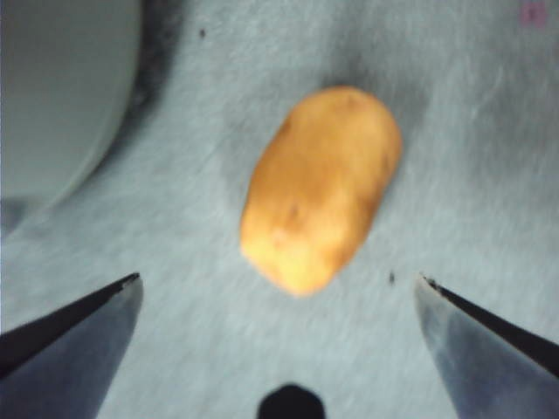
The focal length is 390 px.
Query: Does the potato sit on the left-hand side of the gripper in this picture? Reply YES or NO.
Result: NO.
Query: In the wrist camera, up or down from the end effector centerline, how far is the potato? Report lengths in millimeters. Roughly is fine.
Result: 28 up
